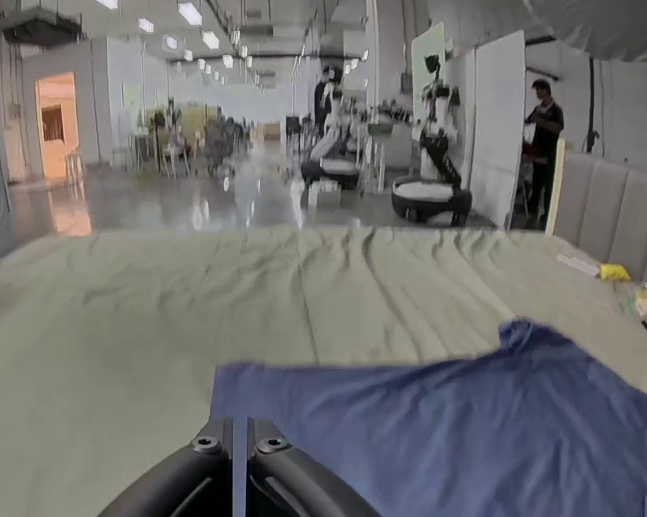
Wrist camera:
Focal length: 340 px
Checking: how far is the spot at pixel 357,401 from the spot at pixel 505,268 in millimeters? I'd say 683mm.
Checking: how far is the spot at pixel 283,139 from the spot at pixel 314,500 in millimeters? I'd say 6719mm.
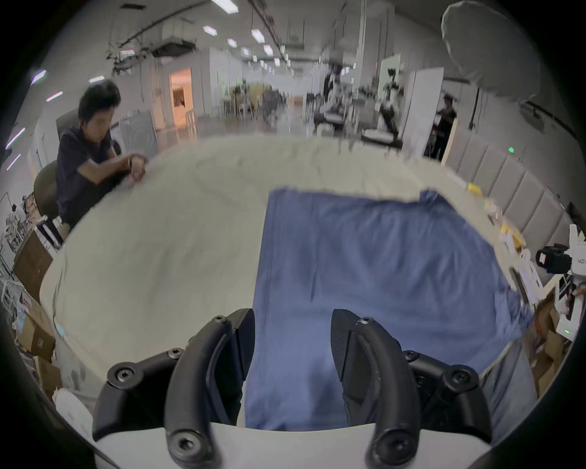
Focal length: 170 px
Checking: how far is the shirt @ 365,278 from the spot at pixel 427,128 in millimeters? I'd say 3119mm.
Checking: how far is the spot at pixel 338,346 from the spot at pixel 233,212 in millimeters? I'd say 331mm.
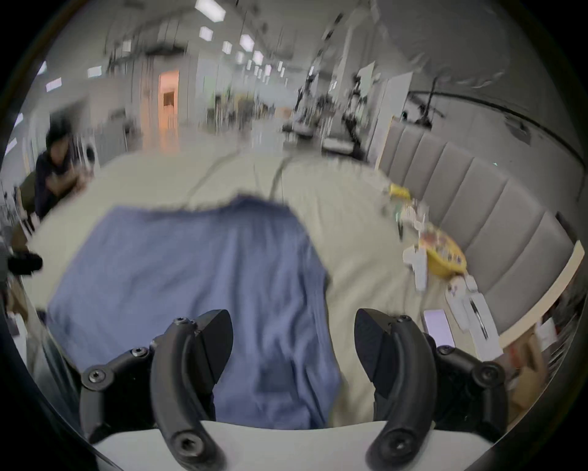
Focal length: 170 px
Checking: how far is the spot at pixel 337,264 from the shirt @ 190,280 in millimeters? I'd say 309mm.
Checking: how far is the spot at pixel 344,381 from the spot at pixel 254,280 in millimeters? I'd say 237mm.
